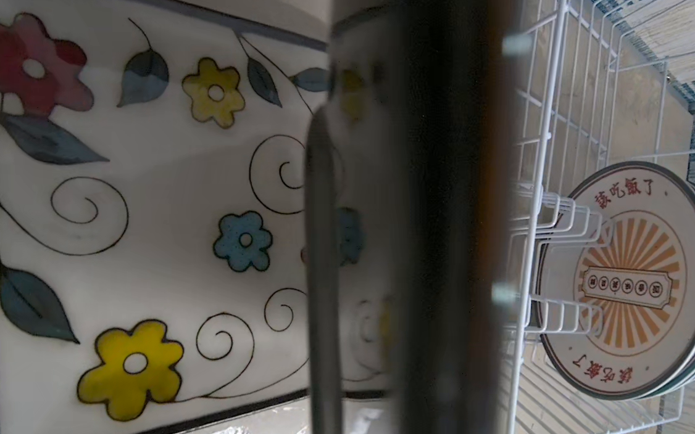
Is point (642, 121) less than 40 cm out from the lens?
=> no
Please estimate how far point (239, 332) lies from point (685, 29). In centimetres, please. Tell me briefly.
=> Somewhere around 72.1 cm.
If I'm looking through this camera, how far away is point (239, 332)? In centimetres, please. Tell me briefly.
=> 24.6 cm, roughly.
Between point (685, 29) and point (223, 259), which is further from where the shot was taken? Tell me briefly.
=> Point (685, 29).
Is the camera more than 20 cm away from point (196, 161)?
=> yes
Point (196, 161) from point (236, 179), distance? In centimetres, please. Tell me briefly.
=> roughly 2.4 cm
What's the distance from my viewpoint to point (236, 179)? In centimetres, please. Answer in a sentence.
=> I'd estimate 25.1 cm.
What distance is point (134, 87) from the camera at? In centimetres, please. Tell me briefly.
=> Looks like 22.3 cm.
